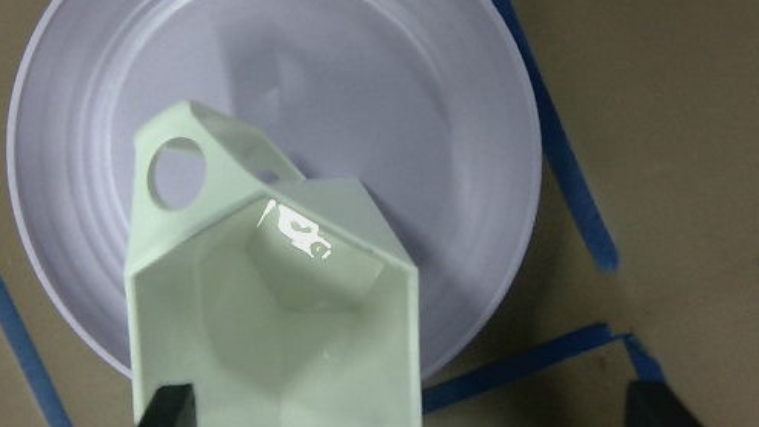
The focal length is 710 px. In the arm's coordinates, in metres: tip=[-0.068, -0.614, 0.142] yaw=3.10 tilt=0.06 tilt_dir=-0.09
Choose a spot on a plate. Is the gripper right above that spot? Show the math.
Plate: at (296, 10)
Spot straight below the gripper: (412, 314)
Offset right in the picture ≈ -0.046 m
Offset up in the picture ≈ 0.095 m
Picture right, in the arm's axes = (cos(yaw), sin(yaw)) = (cos(3.10), sin(3.10)) = (-0.999, 0.042)
Picture up, in the arm's axes = (-sin(yaw), cos(yaw)) = (-0.042, -0.999)
Move = offset right × picture right + offset up × picture up = -0.046 × (-0.999, 0.042) + 0.095 × (-0.042, -0.999) = (0.042, -0.097) m
Goal = tip + move = (-0.068, -0.614) + (0.042, -0.097) = (-0.026, -0.711) m
Distance to move = √(0.042² + (-0.097)²) = 0.106 m
Lined up (within 0.02 m)? 0.106 ≥ 0.02, so no
